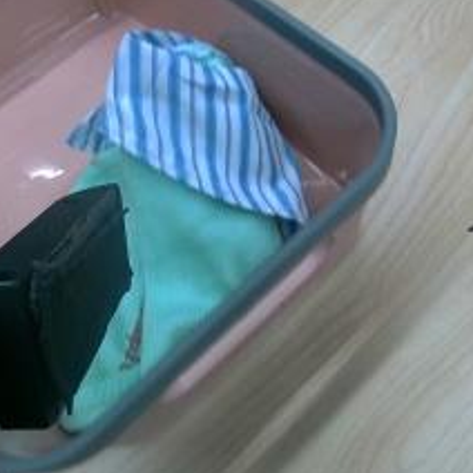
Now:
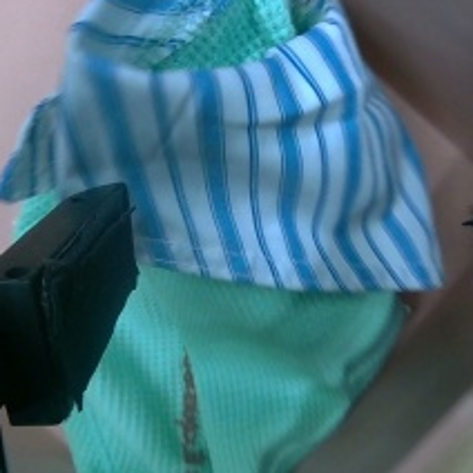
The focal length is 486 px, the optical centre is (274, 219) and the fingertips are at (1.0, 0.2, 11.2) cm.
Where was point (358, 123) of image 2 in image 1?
[248, 111]
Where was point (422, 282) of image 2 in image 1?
[290, 215]
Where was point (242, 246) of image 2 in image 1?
[184, 161]
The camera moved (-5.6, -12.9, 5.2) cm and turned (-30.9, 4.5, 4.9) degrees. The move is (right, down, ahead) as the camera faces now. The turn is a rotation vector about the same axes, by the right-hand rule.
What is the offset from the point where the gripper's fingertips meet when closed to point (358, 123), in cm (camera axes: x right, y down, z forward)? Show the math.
Same point in image 1: (248, 111)
Lens distortion: small
Corrected for the turn = (248, 111) rotated by (30.9, -4.5, -4.9) degrees = (166, -238)
Disparity in y = -238 - 123 = -361 px
Pixels from centre = -238 - 219 = -457 px
Depth = (focal length · move down - pixels from centre · move ahead) / disparity = (486 · (-12.9) - (-457) · 5.2) / (-361) = (-6269.4 - (-2376.4)) / (-361) = -3893 / (-361) = 10.8 cm
Right of the camera = (x - centre x) · depth / focal length = (358 - 274) · 10.8 / 486 = 1.9 cm
Down from the camera = (y - centre y) · depth / focal length = (123 - 219) · 10.8 / 486 = -2.1 cm
From the fingertips = (right, down, depth) - fingertips = (1.9, -2.1, 10.8) - (1.0, 0.2, 11.2) = (0.9, -2.3, -0.4) cm
If I closed now, would that point be between the fingertips? no
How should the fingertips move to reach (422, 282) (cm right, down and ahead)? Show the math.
Same point in image 1: (290, 215)
Lens distortion: small
Corrected for the turn = (290, 215) rotated by (30.9, -4.5, -4.9) degrees = (237, -77)
Disparity in y = -77 - 282 = -359 px
Pixels from centre = -77 - 219 = -296 px
Depth = (focal length · move down - pixels from centre · move ahead) / disparity = (486 · (-12.9) - (-296) · 5.2) / (-359) = (-6269.4 - (-1539.2)) / (-359) = -4730.2 / (-359) = 13.2 cm
Right of the camera = (x - centre x) · depth / focal length = (422 - 274) · 13.2 / 486 = 4.0 cm
Down from the camera = (y - centre y) · depth / focal length = (282 - 219) · 13.2 / 486 = 1.7 cm
From the fingertips = (right, down, depth) - fingertips = (4.0, 1.7, 13.2) - (1.0, 0.2, 11.2) = (3.0, 1.5, 2.0) cm
If I closed now, would that point be between the fingertips? no
